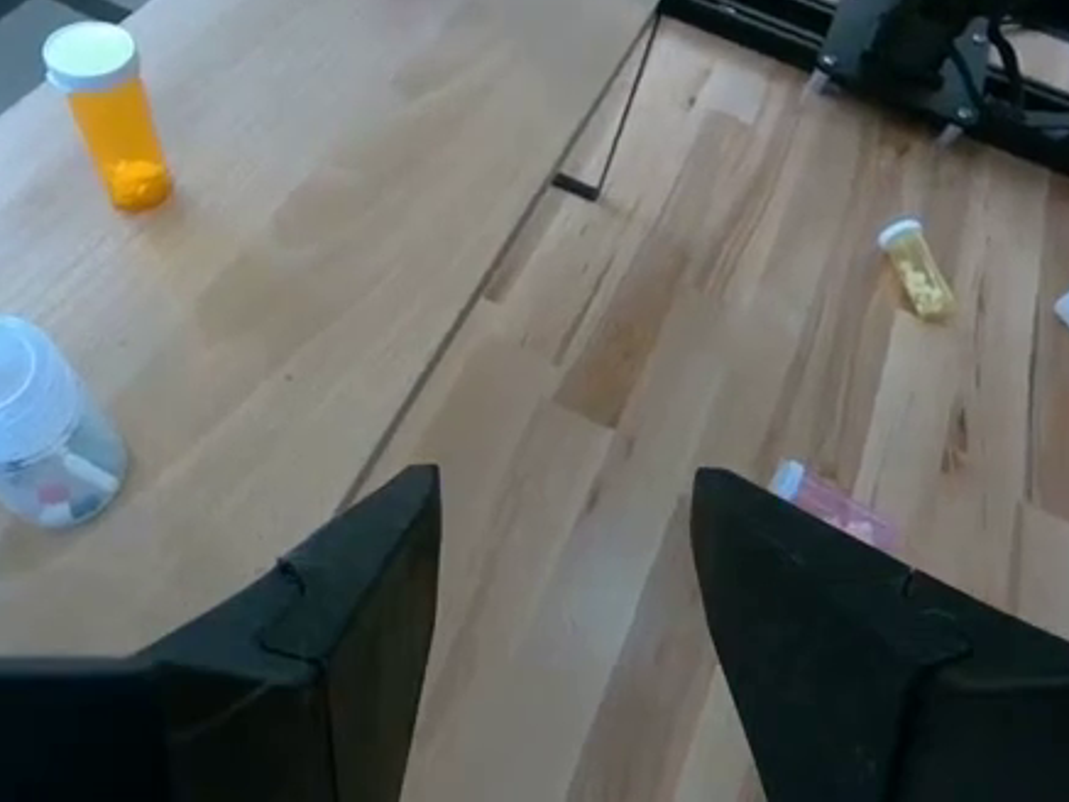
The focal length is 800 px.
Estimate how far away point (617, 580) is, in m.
0.392
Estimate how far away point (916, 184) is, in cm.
57.5
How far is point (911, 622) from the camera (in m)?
0.065
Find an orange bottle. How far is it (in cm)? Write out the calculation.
Position in the image: (108, 116)
Edges: (82, 23), (129, 210)
Span in the image = √((129 - 82)² + (210 - 23)²) = 193 px
Real span ≈ 6.4 cm
Depth = focal length × real span / span in the image = 800 × 6.4 / 193 = 26.5 cm
